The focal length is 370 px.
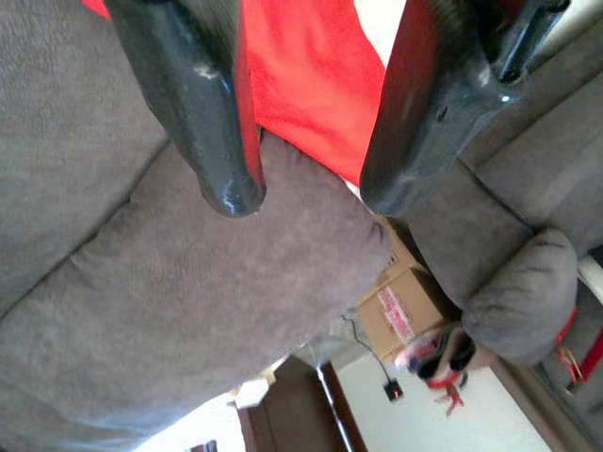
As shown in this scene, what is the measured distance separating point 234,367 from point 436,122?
0.422 metres

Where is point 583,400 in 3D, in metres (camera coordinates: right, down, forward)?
(0.811, 0.511, 1.082)

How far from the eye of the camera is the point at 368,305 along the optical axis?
116.9cm

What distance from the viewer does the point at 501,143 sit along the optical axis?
3.036 feet

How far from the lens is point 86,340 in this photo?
15.38 inches

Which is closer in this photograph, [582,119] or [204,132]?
[204,132]

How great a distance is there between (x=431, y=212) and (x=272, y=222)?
2.351 feet

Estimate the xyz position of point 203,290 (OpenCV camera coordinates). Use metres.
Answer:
(-0.096, 0.062, 0.354)

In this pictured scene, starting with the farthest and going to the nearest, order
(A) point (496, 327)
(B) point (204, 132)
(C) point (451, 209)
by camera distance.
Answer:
(C) point (451, 209), (A) point (496, 327), (B) point (204, 132)

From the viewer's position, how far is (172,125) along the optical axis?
6.2 centimetres

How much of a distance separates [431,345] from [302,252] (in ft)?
2.646

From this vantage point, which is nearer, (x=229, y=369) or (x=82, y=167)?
(x=82, y=167)

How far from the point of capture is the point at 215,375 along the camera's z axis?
42.9 cm

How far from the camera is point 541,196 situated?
32.58 inches

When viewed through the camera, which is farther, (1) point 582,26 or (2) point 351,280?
(1) point 582,26

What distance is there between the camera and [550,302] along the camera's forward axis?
31.22 inches

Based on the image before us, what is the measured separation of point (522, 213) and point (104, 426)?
886mm

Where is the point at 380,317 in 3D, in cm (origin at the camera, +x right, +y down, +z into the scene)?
(23.0, 28.3, 113.4)

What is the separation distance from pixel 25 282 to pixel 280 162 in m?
0.319

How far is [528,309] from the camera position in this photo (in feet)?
2.569

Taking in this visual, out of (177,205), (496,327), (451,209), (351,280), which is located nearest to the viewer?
(177,205)

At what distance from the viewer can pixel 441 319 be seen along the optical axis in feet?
3.340

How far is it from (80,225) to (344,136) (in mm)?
280
